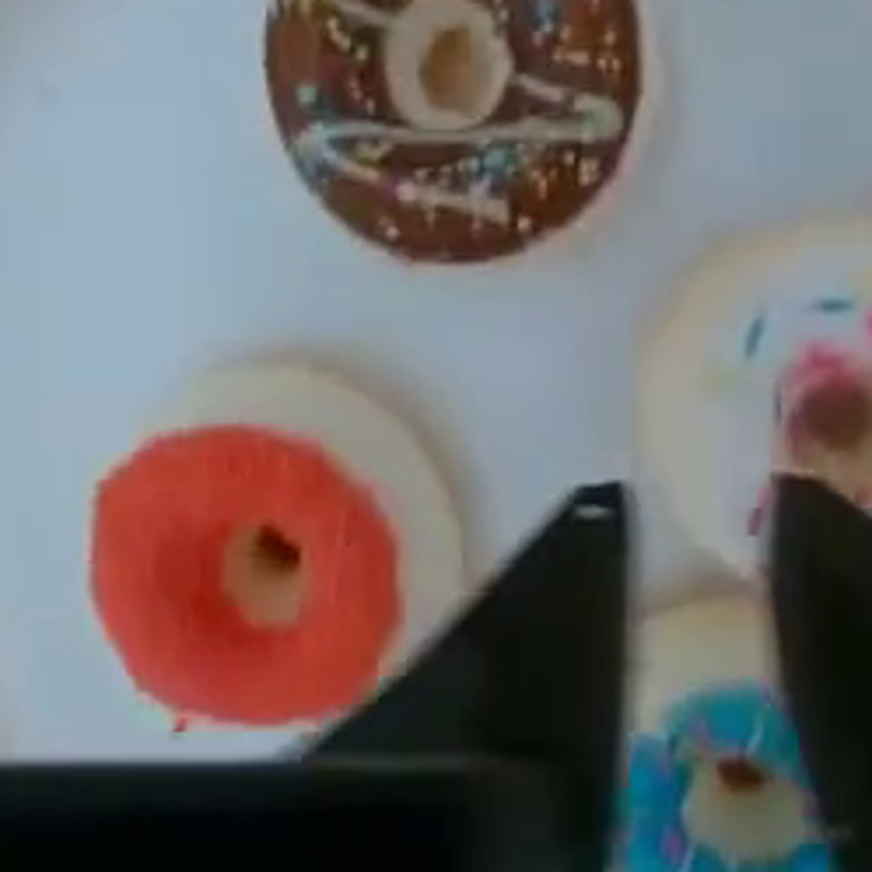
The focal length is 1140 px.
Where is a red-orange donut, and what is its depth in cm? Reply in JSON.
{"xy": [229, 488], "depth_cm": 14.7}
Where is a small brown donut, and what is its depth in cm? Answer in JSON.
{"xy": [453, 68], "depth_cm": 13.7}
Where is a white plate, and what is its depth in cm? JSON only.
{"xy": [40, 232], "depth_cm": 15.3}
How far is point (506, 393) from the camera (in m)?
0.15
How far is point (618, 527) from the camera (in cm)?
9.2
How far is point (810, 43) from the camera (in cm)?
13.6
